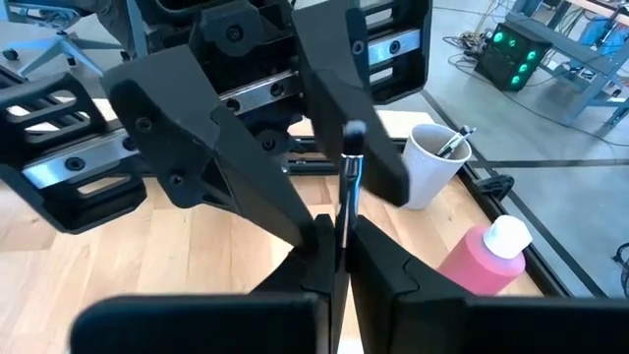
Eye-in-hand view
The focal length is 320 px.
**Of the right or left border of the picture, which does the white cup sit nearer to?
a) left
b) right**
b

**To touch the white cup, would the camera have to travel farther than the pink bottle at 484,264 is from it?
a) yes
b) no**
a

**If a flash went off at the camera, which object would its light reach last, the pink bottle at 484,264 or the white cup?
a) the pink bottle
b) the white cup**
b

